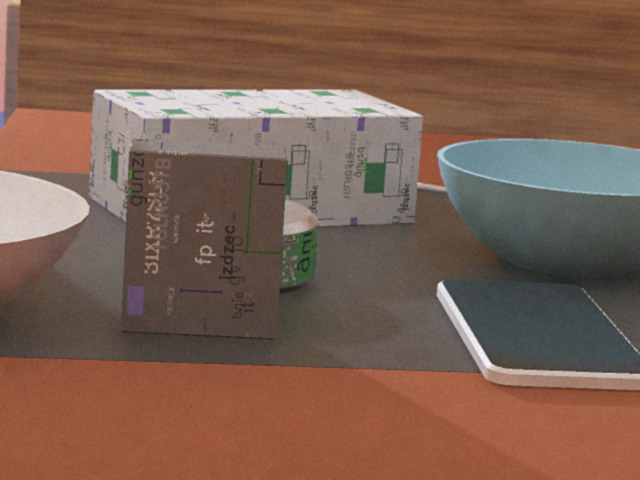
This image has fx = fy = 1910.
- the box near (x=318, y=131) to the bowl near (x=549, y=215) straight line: 16.5 cm.
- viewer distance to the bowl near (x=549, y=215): 96.9 cm.
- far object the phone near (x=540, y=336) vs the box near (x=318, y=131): The box.
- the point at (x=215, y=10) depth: 150.0 cm.
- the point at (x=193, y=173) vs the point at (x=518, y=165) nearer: The point at (x=193, y=173).
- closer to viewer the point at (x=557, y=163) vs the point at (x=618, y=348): The point at (x=618, y=348).
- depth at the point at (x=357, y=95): 115.7 cm.
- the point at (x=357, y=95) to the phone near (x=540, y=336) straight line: 33.0 cm.
